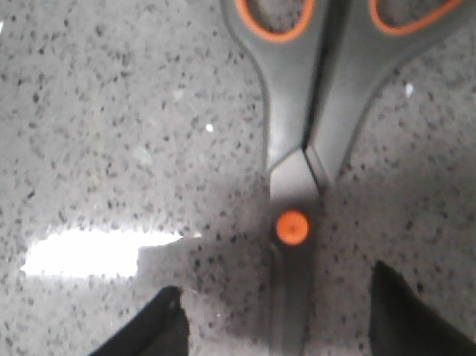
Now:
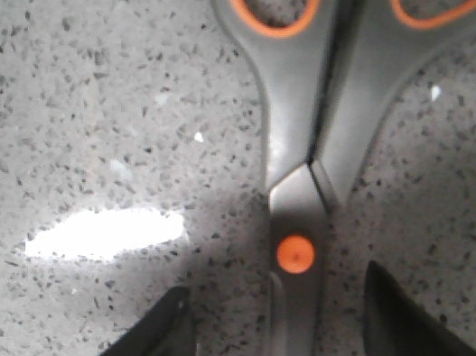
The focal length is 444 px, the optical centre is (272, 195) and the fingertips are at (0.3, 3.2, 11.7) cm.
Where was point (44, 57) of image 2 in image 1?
[79, 58]
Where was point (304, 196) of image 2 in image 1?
[300, 178]
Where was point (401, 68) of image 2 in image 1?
[379, 67]
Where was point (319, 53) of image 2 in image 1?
[311, 55]
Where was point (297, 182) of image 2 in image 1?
[293, 165]
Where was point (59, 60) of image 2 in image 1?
[91, 61]
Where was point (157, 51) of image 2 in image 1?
[175, 54]
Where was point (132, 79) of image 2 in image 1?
[153, 77]
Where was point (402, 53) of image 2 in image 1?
[380, 55]
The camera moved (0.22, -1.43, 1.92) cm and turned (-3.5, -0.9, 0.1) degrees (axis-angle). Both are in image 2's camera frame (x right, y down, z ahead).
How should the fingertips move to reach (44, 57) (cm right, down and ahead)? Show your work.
In image 1: (79, 58)
Lens distortion: small
Without the rotation = (79, 58) rotated by (3.5, 0.9, -0.1) degrees = (83, 29)
Parallax in x = 83 - 44 = 39 px
Pixels from centre = 83 - 272 = -189 px
Depth = (focal length * move right - pixels from centre * move ahead) / parallax = (444 * 0.22 - (-189) * 1.92) / 39 = (97.68 - (-362.88)) / 39 = 460.56 / 39 = 11.8 cm
Right of the camera = (x - centre x) * depth / focal length = (44 - 272) * 11.8 / 444 = -6.1 cm
Down from the camera = (y - centre y) * depth / focal length = (57 - 195) * 11.8 / 444 = -3.7 cm
From the fingertips = (right, down, depth) - fingertips = (-6.1, -3.7, 11.8) - (0.3, 3.2, 11.7) = (-6.4, -6.9, 0.1) cm
Between the fingers? no
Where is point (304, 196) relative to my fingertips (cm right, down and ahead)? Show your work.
In image 1: (300, 178)
Lens distortion: small
Without the rotation = (300, 178) rotated by (3.5, 0.9, -0.1) degrees = (307, 151)
Parallax in y = 151 - 196 = -45 px
Pixels from centre = 151 - 195 = -44 px
Depth = (focal length * move down - pixels from centre * move ahead) / parallax = (444 * (-1.43) - (-44) * 1.92) / (-45) = (-634.92 - (-84.48)) / (-45) = -550.44 / (-45) = 12.2 cm
Right of the camera = (x - centre x) * depth / focal length = (304 - 272) * 12.2 / 444 = 0.9 cm
Down from the camera = (y - centre y) * depth / focal length = (196 - 195) * 12.2 / 444 = 0.0 cm
From the fingertips = (right, down, depth) - fingertips = (0.9, 0.0, 12.2) - (0.3, 3.2, 11.7) = (0.6, -3.2, 0.5) cm
Between the fingers? no
